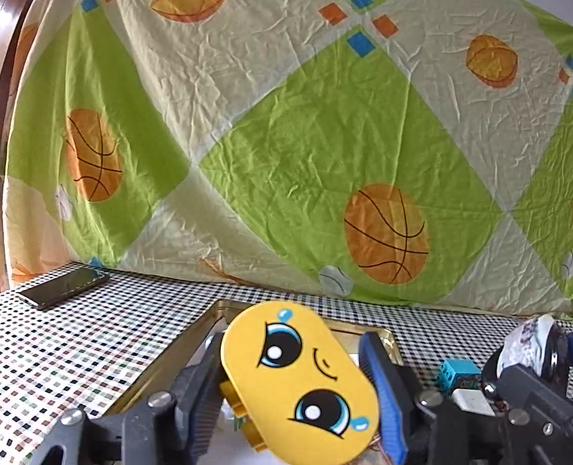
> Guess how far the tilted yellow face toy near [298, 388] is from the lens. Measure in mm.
85 mm.
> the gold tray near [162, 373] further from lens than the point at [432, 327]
no
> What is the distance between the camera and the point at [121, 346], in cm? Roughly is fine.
Close to 29 cm.
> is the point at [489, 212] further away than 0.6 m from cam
no
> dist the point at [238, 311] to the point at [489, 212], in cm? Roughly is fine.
Roughly 46 cm.
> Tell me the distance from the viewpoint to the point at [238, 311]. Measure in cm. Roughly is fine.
33 cm or so.
